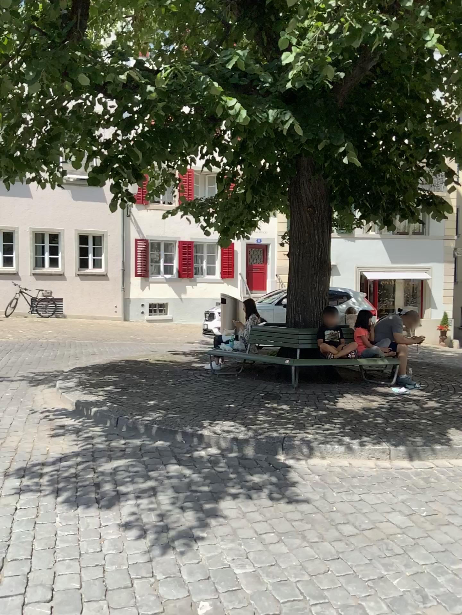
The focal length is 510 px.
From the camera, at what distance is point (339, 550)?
9.00 feet

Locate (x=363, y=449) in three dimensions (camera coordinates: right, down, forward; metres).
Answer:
(1.08, 1.18, 4.23)

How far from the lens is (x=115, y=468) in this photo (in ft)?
12.5

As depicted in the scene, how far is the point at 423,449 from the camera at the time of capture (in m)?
4.15

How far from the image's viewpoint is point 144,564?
101 inches

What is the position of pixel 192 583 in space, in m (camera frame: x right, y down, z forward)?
(-0.19, 1.32, 2.43)

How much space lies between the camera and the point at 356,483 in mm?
3596

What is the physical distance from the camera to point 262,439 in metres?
4.48

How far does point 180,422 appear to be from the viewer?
16.1 feet

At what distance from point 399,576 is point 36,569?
5.87 feet

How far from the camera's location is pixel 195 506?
10.5ft

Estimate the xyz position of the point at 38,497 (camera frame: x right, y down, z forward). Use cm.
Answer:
(-126, 125, 334)

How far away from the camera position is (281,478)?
3.69 m

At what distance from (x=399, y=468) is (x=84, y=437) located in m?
2.64
